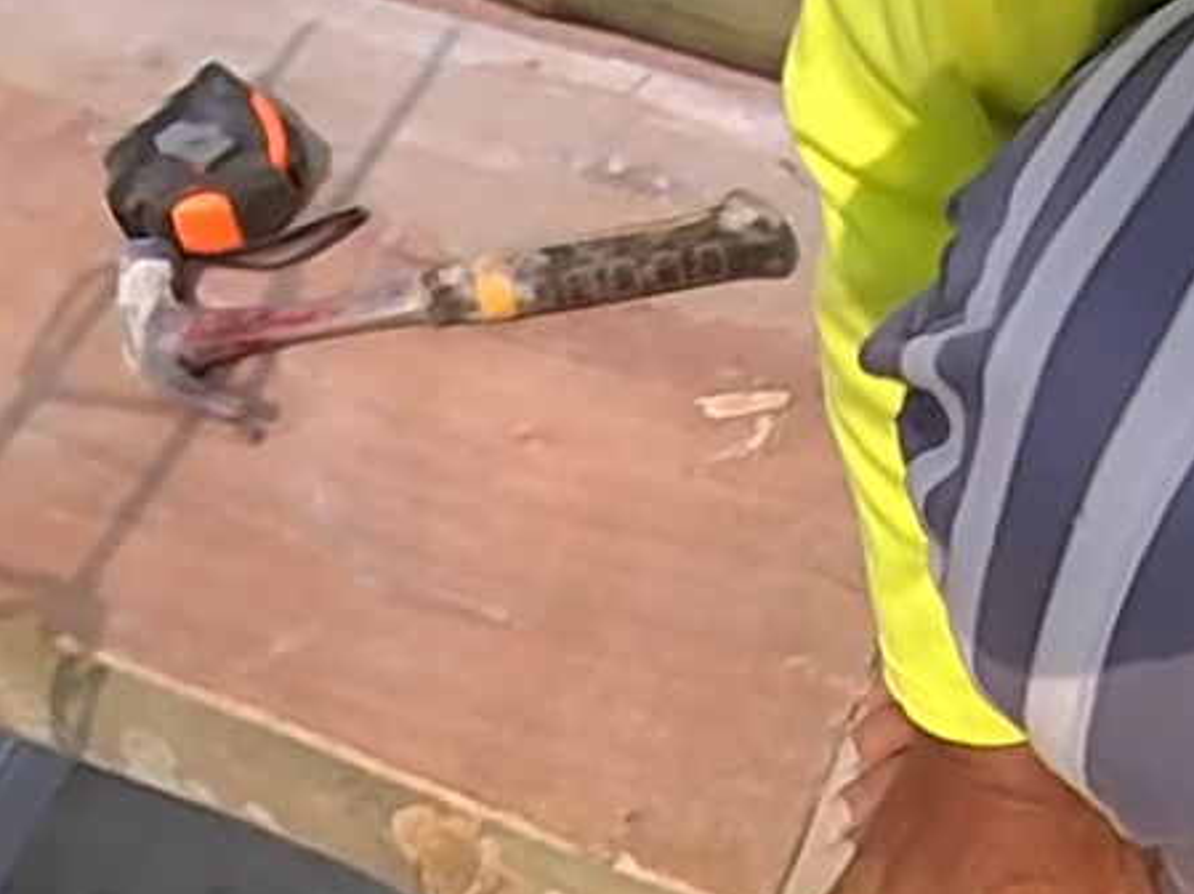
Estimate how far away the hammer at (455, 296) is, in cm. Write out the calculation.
Edge pixels: (117, 321), (798, 264)
True size parallel to the image plane ≈ 29.0 cm
Size in the image = √((798 - 117)² + (321 - 264)²) = 683 px
Focal length ≈ 1610 px
Distance from the camera = focal length · true size / size in the image = 1610 · 29.0 / 683 = 68.4 cm
